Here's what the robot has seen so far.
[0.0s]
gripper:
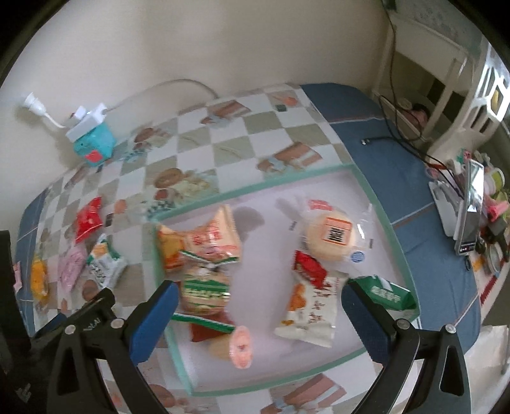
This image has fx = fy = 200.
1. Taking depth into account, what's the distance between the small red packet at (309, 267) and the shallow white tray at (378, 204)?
13.3 cm
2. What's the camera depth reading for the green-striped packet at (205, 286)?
17.8 cm
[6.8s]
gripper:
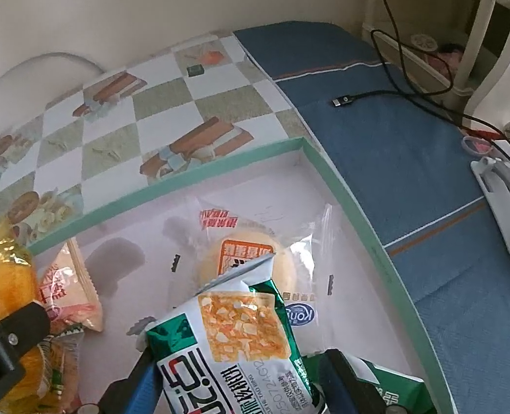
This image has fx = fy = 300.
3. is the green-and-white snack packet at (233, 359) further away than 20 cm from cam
No
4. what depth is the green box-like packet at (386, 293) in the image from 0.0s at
16.5 cm
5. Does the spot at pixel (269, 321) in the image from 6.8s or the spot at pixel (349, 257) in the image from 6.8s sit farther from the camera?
The spot at pixel (349, 257) in the image from 6.8s
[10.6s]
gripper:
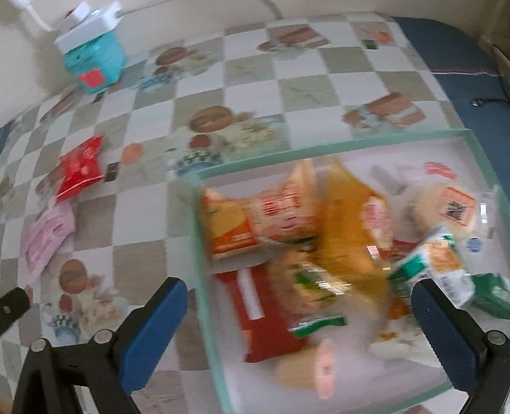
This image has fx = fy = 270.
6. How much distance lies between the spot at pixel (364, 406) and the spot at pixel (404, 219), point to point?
16.8 cm
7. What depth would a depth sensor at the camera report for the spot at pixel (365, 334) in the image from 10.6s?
18.7 cm
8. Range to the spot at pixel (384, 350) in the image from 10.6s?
16.7 cm
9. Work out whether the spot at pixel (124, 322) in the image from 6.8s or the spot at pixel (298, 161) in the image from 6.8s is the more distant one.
The spot at pixel (298, 161) in the image from 6.8s
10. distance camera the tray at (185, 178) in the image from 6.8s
21.9 cm
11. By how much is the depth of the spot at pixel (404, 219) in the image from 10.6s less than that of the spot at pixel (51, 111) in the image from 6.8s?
13.2 cm
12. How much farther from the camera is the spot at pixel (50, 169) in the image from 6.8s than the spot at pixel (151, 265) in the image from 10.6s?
3.9 cm
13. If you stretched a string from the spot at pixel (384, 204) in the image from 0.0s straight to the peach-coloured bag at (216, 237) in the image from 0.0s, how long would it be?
24.5 cm
